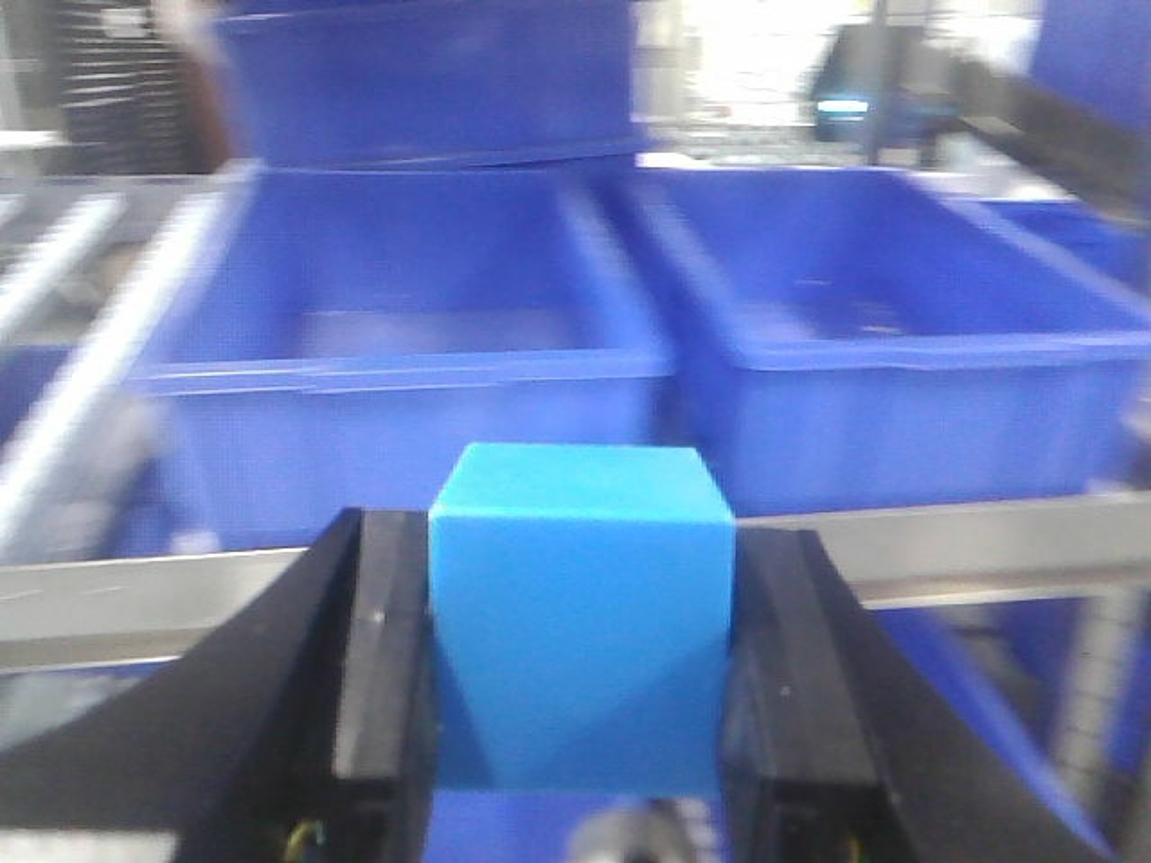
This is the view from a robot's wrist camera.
open gripper how much for the blue block at pixel 578,594 (mm)? A rough figure will do. Just the number.
=> 34
what is distance between the blue block at pixel 578,594 and the shelf at pixel 972,540
(in mm) A rough figure will do. Just the number.
=> 704
Please report the distance between the lens and the blue block at pixel 578,594. (in mm) A rough figure will do. Just the number.
=> 102
